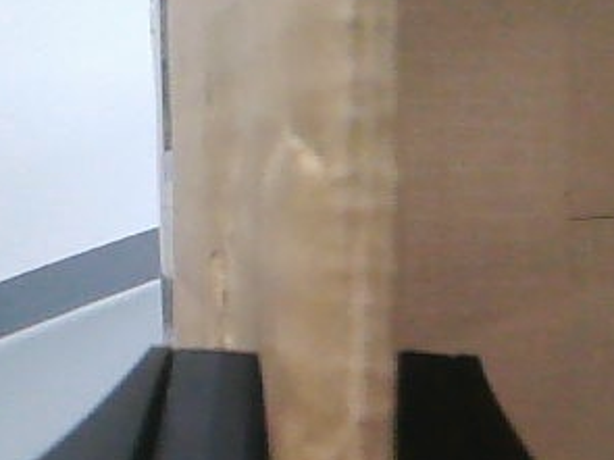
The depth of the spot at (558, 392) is thirty-seven centimetres.
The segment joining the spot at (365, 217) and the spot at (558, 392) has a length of thirty centimetres.
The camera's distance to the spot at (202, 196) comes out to sixteen centimetres.
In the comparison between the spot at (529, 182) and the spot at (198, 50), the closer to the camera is the spot at (198, 50).
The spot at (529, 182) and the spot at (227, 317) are twenty-five centimetres apart.
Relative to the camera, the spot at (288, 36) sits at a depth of nine centimetres.
